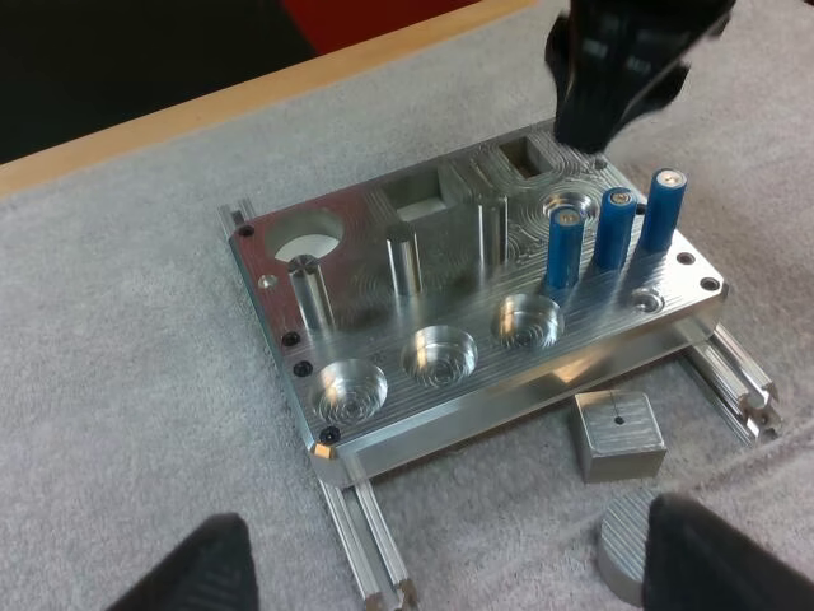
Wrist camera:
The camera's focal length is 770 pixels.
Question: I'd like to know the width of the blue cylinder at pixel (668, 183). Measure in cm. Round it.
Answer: Something like 2 cm.

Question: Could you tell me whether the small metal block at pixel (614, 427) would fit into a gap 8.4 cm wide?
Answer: yes

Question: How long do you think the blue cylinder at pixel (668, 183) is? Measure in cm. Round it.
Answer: 5 cm or so.

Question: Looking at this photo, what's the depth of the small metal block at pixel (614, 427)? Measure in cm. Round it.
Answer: It's roughly 41 cm from the lens.

